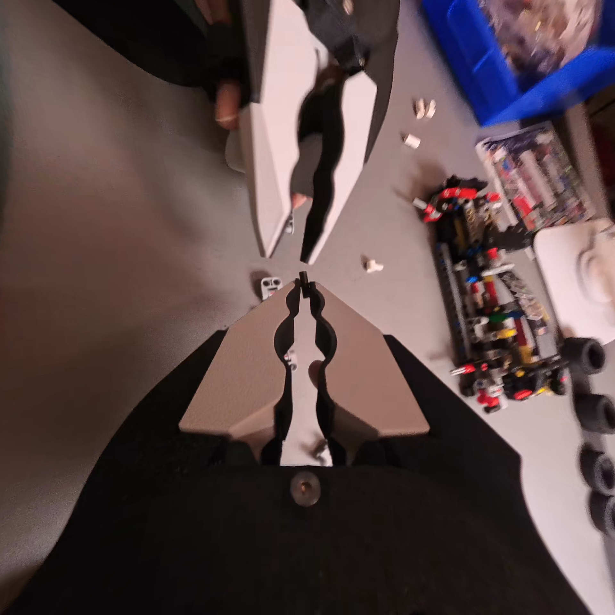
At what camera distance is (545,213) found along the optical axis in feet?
1.171

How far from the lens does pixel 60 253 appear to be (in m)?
0.158

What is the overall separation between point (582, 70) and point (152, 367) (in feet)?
1.698

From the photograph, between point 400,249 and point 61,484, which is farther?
point 400,249

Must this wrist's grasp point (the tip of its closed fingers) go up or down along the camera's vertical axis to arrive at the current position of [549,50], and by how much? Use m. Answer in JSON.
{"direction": "up", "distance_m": 0.286}

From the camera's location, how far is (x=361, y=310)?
22.7 cm

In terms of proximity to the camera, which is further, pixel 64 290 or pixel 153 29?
pixel 153 29

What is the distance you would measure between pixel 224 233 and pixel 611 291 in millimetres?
517

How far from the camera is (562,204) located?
378mm

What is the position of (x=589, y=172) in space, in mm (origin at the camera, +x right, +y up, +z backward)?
(467, 223, -426)

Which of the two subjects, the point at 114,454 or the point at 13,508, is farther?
the point at 13,508

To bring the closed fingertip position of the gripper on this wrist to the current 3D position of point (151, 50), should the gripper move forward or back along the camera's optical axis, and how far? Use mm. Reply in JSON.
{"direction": "forward", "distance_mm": 36}

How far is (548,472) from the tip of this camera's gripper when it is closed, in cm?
33.9

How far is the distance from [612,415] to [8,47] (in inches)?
25.02

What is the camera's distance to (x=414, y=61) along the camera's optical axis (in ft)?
1.035

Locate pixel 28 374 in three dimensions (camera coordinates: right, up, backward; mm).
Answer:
(-155, -37, -143)

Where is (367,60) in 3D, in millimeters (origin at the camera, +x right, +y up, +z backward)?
(31, 129, -134)

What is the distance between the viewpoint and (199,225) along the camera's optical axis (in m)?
0.191

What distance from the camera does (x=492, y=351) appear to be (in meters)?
0.236

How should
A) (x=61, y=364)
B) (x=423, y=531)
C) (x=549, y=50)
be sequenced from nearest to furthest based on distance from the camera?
(x=423, y=531)
(x=61, y=364)
(x=549, y=50)

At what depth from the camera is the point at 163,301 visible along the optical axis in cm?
17.4

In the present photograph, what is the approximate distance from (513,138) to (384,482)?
0.497m

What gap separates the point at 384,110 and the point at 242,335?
0.501 feet

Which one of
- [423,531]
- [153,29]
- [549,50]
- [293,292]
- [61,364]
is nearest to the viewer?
[423,531]

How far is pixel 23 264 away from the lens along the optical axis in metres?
0.151

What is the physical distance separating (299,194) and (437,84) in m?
0.308

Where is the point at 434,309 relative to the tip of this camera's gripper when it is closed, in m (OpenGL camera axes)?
(0.127, -0.016, -0.104)
